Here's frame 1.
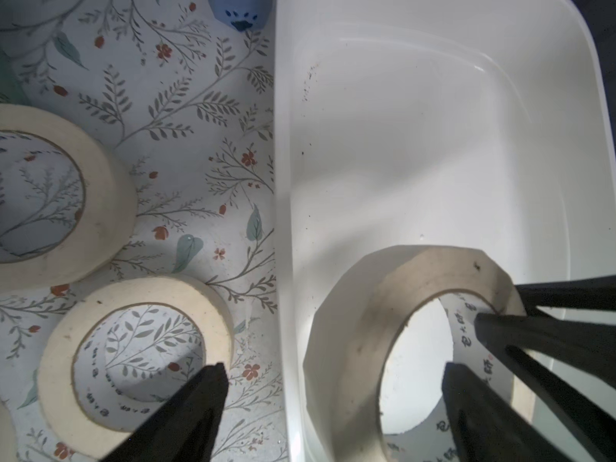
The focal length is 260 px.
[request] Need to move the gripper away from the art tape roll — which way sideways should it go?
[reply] right
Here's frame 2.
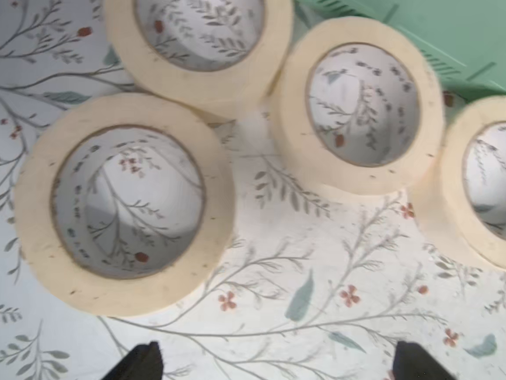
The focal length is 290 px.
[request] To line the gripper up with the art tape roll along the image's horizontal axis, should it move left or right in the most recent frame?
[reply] left
